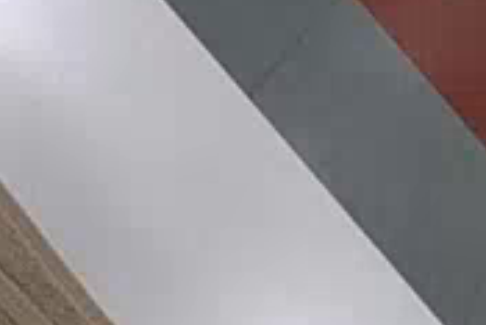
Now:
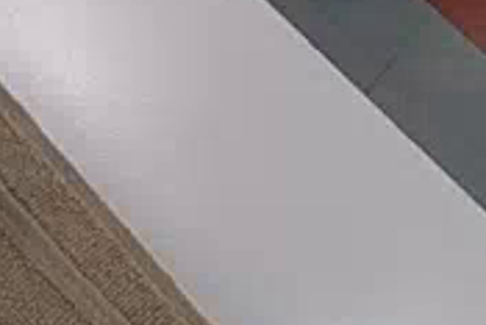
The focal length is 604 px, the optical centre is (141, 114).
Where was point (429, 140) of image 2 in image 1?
[328, 112]
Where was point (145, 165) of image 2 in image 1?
[23, 137]
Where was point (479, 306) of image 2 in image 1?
[301, 269]
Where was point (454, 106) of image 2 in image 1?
[354, 82]
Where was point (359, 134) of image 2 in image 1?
[220, 119]
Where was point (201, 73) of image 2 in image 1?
[83, 57]
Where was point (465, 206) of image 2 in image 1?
[303, 185]
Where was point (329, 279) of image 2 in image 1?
[176, 242]
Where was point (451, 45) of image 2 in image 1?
[358, 24]
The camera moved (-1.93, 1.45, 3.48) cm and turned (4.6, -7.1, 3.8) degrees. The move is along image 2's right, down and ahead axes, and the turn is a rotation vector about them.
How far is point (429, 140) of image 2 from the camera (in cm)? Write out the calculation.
Same point in image 1: (328, 112)
Lens distortion: small
Without the rotation = (328, 112) rotated by (-4.6, 7.1, -3.8) degrees = (415, 146)
Parallax in x = 415 - 429 = -14 px
Pixels from centre = 415 - 141 = 274 px
Depth = (focal length · move right - pixels from centre · move ahead) / parallax = (604 · (-1.93) - 274 · 3.48) / (-14) = (-1165.72 - 953.52) / (-14) = -2119.24 / (-14) = 151.4 cm
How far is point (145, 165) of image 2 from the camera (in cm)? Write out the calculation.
Same point in image 1: (23, 137)
Lens distortion: small
Without the rotation = (23, 137) rotated by (-4.6, 7.1, -3.8) degrees = (102, 190)
Parallax in x = 102 - 145 = -43 px
Pixels from centre = 102 - 141 = -39 px
Depth = (focal length · move right - pixels from centre · move ahead) / parallax = (604 · (-1.93) - (-39) · 3.48) / (-43) = (-1165.72 - (-135.72)) / (-43) = -1030 / (-43) = 24.0 cm
